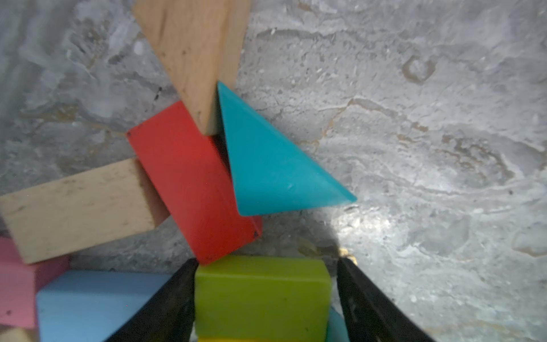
the red block at (179, 156) lateral offset ... 35 millimetres left
the plain block at (99, 205) left or right of hand ... left
Gripper-view vertical move to the red block at (179, 156) ... up
fingertip distance (the lime-green block at (263, 297)) ... 15 millimetres
